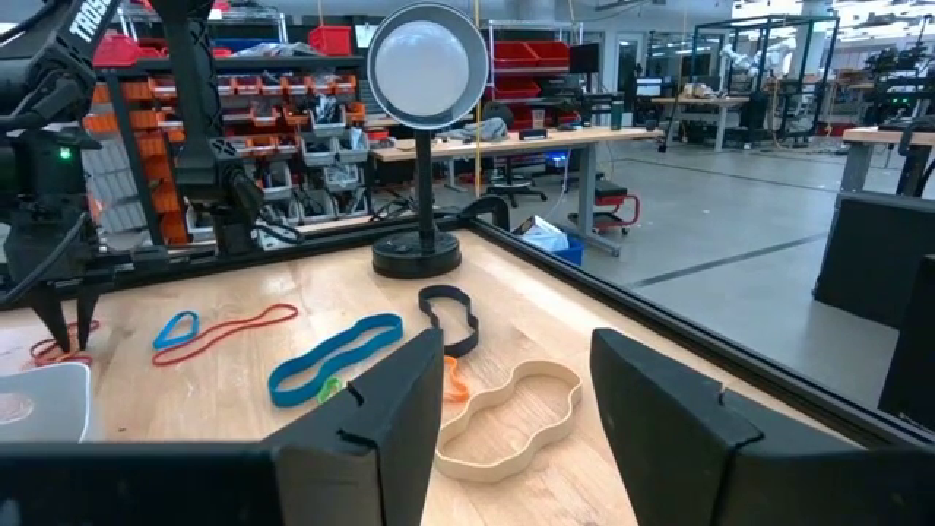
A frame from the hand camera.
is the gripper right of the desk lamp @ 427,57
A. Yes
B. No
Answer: A. Yes
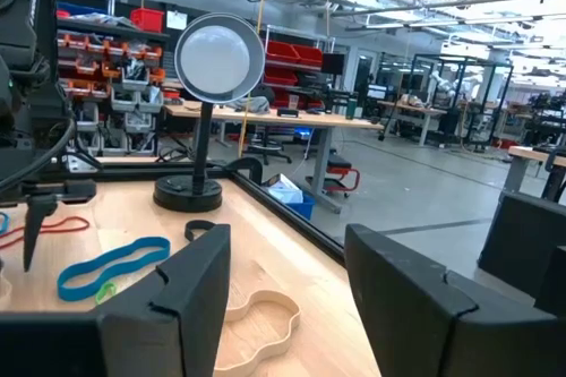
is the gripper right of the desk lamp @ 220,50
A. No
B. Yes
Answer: B. Yes
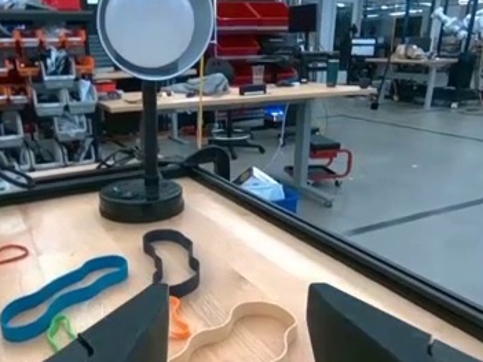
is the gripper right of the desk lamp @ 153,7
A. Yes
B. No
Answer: A. Yes
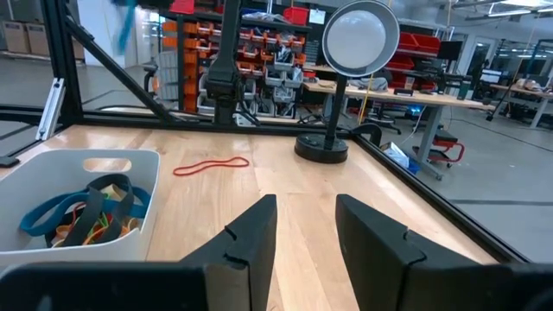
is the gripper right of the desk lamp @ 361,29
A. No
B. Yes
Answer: A. No
